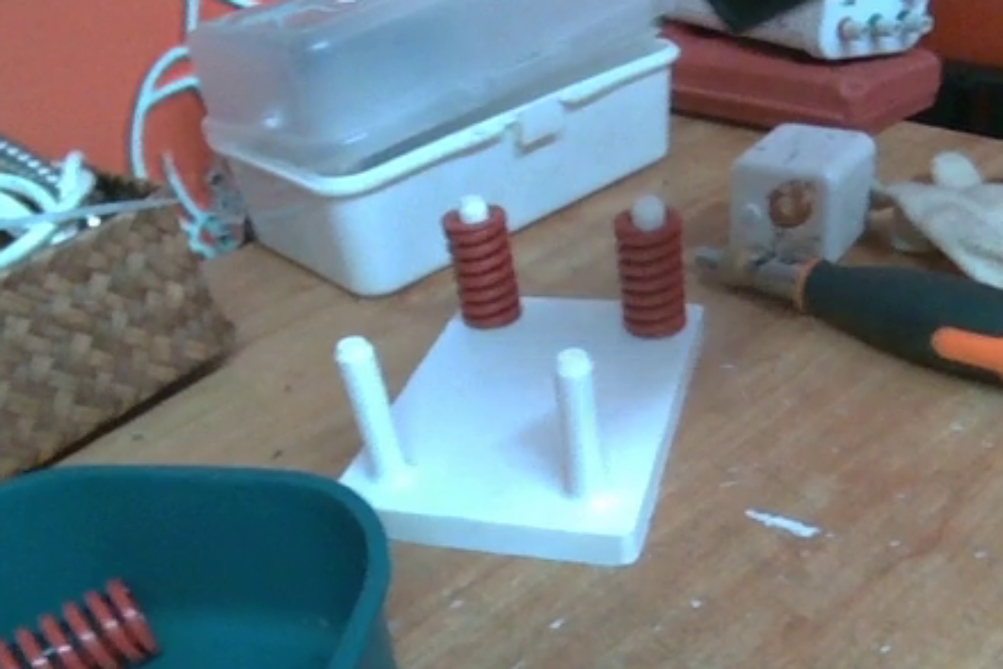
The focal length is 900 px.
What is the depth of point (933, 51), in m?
0.670
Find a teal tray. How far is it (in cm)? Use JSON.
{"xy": [259, 569], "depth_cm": 29.1}
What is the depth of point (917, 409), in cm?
36.6
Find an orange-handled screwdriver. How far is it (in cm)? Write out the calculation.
Pixel: (949, 323)
Edge pixels: (872, 344), (893, 269)
Apparent size = √((893 − 872)² + (344 − 269)²) = 78 px
Physical size ≈ 3.4 cm
Depth = focal length × physical size / apparent size = 900 × 3.4 / 78 = 39.2 cm
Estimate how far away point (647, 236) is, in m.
0.373
